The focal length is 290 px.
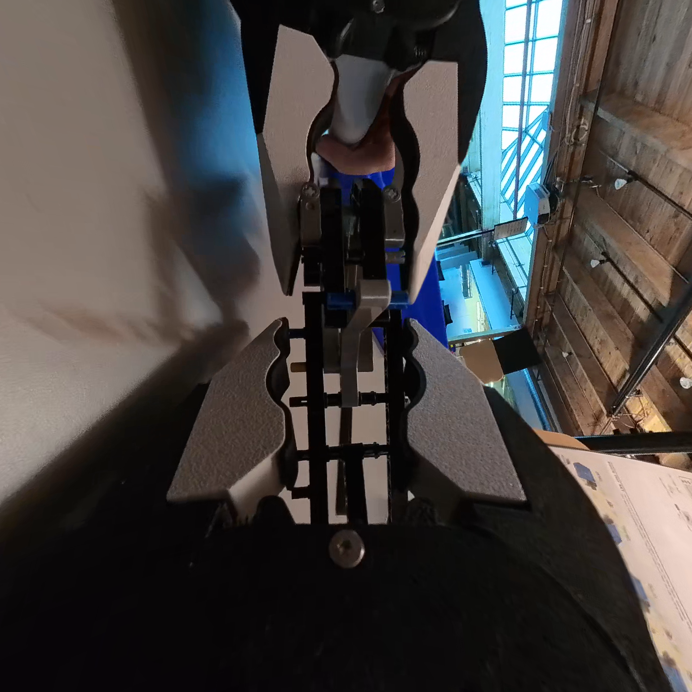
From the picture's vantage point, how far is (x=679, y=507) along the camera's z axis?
43.4 cm

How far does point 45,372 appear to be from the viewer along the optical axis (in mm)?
72

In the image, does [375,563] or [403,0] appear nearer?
[375,563]

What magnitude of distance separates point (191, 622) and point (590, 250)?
255.28 inches

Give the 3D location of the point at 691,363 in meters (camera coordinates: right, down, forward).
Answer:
(3.947, 0.200, 3.321)

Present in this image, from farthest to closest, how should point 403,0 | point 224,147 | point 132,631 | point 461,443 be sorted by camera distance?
point 224,147
point 403,0
point 461,443
point 132,631

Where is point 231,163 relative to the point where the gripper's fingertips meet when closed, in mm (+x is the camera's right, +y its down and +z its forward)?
(-65, -89, 12)

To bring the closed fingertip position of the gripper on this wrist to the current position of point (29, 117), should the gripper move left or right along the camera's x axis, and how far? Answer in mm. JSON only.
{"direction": "left", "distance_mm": 86}

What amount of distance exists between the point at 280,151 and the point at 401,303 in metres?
0.079

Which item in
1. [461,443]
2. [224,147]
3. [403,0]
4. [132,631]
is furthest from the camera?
[224,147]

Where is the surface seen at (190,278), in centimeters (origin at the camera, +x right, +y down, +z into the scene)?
(-6.5, -2.8, 12.2)

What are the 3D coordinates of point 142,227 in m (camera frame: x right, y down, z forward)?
(-0.073, -0.043, 0.105)

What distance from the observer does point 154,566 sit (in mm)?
50

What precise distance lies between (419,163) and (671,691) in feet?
0.505

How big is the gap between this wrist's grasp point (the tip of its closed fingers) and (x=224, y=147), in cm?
11.7

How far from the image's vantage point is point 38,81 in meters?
0.082

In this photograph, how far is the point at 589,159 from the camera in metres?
4.445

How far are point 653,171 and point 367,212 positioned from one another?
518.4cm

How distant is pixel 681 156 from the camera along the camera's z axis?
8.782 ft

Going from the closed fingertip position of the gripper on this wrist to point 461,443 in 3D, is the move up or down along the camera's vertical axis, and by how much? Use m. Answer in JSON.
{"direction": "down", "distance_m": 0.039}

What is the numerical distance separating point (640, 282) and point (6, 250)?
5.603m

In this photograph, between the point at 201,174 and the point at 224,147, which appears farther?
the point at 224,147

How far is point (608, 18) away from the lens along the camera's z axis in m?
3.400

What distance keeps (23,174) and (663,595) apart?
64.4 centimetres

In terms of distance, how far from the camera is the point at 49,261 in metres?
0.077

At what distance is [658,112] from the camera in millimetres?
3118

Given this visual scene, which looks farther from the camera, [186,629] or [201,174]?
[201,174]
